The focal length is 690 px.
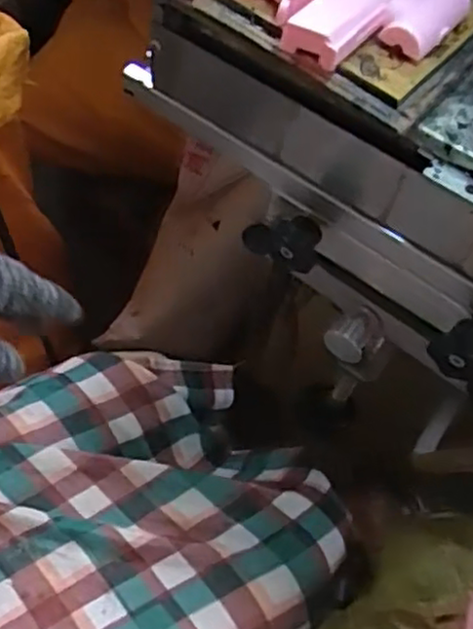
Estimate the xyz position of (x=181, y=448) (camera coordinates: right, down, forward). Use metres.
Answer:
(-0.042, 0.101, 0.528)

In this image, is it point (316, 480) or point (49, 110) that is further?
point (49, 110)

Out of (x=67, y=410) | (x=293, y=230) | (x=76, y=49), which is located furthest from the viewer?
(x=76, y=49)

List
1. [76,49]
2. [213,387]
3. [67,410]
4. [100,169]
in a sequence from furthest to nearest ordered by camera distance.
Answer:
[100,169]
[76,49]
[213,387]
[67,410]

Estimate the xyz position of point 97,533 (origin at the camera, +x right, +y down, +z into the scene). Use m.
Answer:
(-0.088, 0.136, 0.434)

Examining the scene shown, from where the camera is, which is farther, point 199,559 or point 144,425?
point 144,425

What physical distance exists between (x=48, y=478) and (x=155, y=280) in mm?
440

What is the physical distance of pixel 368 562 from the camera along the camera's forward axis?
1.696 ft

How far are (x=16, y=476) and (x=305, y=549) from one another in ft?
0.635

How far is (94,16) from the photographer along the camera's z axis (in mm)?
936

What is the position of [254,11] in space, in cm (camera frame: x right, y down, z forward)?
(0.7, -13.4, 29.8)

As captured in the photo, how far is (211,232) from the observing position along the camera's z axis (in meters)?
0.792

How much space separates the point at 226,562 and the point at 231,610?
0.090ft

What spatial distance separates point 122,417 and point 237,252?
0.324m

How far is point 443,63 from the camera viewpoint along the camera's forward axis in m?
0.294

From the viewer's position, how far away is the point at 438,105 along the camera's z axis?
294mm

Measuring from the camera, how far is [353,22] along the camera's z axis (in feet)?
0.895

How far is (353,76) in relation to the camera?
0.283 metres

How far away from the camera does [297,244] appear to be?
1.134 feet

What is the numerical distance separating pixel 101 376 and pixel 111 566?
13.4cm

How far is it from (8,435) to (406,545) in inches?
10.72

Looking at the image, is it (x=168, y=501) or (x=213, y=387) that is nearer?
(x=168, y=501)

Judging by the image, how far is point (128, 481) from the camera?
0.463 metres
